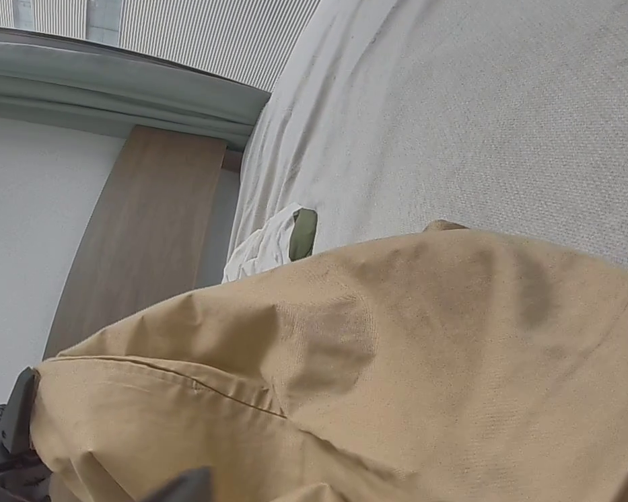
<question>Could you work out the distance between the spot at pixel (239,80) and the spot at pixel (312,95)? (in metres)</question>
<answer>0.81 metres</answer>
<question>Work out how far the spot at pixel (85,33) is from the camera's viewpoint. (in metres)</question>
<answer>1.10 metres</answer>
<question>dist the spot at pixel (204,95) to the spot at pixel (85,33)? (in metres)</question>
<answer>0.56 metres</answer>
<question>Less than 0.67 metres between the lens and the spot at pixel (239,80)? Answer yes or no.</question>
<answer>no</answer>
